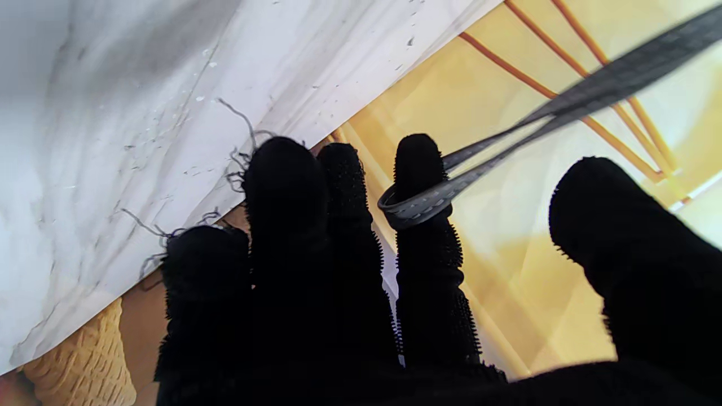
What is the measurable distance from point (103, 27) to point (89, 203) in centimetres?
16.4

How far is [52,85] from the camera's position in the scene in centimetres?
13.7

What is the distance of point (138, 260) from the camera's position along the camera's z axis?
431mm

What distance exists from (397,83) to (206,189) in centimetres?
33.1

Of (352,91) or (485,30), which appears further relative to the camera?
(485,30)

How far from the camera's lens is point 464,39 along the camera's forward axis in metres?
0.49

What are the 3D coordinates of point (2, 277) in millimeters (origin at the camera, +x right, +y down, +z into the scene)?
(-288, 60, 242)

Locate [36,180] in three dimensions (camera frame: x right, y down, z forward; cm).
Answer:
(-19.1, -1.3, 18.0)

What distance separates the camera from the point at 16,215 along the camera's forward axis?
0.19m

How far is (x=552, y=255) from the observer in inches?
17.02

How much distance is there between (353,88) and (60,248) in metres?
0.34

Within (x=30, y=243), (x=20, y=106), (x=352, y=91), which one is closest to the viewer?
(x=20, y=106)

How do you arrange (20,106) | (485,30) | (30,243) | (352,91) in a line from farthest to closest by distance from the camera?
(485,30) → (352,91) → (30,243) → (20,106)

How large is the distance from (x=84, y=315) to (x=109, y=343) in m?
0.08

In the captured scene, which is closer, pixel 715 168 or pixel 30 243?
pixel 30 243

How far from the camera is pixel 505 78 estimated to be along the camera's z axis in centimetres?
47.3

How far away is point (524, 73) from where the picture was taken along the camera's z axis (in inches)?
18.47

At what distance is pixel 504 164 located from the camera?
1.505 ft

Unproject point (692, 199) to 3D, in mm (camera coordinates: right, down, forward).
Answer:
(464, -5, 420)

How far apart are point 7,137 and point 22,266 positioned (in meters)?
0.17

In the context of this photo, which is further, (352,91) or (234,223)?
(234,223)

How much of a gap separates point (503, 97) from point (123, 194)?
49.4 centimetres

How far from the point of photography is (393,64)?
411mm
